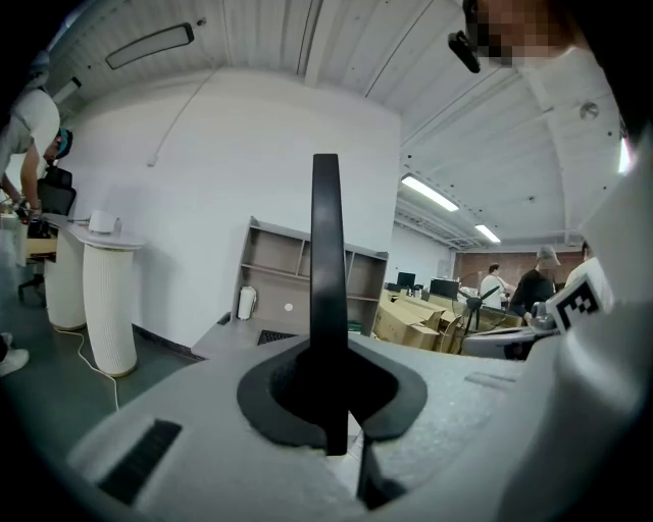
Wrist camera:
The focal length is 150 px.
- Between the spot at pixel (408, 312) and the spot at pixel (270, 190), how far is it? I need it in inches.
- 61.7 in
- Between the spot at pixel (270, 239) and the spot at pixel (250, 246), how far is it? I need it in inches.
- 5.2 in
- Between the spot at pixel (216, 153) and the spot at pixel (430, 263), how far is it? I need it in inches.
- 215.8 in
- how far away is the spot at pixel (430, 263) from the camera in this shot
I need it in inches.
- 173.2 in
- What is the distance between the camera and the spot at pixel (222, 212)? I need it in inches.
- 32.9 in
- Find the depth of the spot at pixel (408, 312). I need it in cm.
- 135.2 cm
